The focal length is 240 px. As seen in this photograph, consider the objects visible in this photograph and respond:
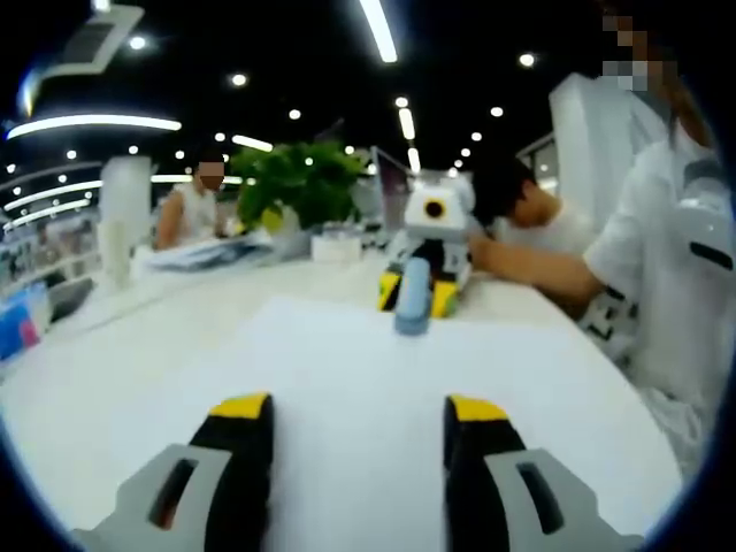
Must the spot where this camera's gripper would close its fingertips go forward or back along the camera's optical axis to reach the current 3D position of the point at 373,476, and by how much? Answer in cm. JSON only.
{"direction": "back", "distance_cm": 4.8}

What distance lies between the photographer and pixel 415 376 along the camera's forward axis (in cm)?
14.1

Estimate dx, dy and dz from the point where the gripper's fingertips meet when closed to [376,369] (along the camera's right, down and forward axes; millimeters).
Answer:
(8, 3, 23)

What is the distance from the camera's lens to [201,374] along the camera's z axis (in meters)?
0.130

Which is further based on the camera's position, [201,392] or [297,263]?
[297,263]

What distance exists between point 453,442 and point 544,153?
17.820ft

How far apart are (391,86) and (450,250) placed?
153.69 inches

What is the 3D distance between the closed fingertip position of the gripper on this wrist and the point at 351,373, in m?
0.021

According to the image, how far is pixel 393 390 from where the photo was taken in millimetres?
128

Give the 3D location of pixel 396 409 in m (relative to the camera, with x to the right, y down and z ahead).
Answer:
(0.014, 0.065, 0.115)

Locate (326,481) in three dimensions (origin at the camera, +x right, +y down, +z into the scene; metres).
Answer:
(-0.017, 0.078, 0.073)

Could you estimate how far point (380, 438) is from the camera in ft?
0.319

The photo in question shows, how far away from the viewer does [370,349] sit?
174 mm

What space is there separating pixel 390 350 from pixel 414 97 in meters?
4.285

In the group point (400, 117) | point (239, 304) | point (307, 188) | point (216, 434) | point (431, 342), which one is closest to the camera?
point (216, 434)

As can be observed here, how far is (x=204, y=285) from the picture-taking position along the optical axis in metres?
0.314

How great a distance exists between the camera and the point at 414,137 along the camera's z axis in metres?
4.628

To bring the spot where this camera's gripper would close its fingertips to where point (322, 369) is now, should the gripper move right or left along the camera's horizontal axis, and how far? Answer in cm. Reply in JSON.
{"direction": "left", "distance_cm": 2.6}

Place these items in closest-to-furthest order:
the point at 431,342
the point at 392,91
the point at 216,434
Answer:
the point at 216,434 < the point at 431,342 < the point at 392,91

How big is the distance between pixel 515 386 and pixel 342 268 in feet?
1.110

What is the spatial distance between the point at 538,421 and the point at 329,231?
0.451 meters

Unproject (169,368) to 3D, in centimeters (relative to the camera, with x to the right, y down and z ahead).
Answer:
(-14.5, 6.2, 12.7)

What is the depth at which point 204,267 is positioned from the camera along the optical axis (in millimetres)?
406

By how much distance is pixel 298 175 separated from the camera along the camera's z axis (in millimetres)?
415

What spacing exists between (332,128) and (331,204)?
150.1 cm

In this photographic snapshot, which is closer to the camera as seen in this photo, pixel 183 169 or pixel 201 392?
pixel 201 392
